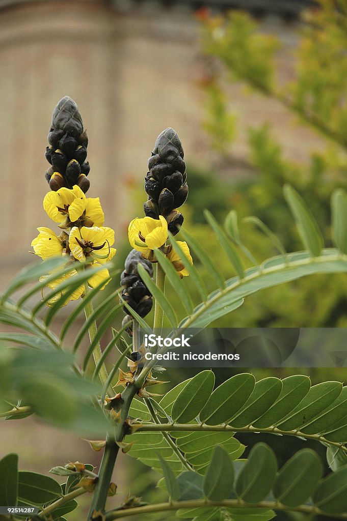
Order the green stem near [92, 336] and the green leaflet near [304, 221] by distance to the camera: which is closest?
The green leaflet.
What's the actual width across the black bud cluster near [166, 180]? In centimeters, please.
Approximately 3.2 centimeters.
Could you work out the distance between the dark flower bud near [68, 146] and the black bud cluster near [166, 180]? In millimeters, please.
Approximately 87 millimeters.
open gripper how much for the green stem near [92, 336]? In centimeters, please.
Approximately 0.7 centimeters.
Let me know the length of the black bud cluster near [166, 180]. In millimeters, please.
Approximately 76 millimeters.
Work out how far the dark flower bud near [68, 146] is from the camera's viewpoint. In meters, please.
Approximately 0.684 meters.
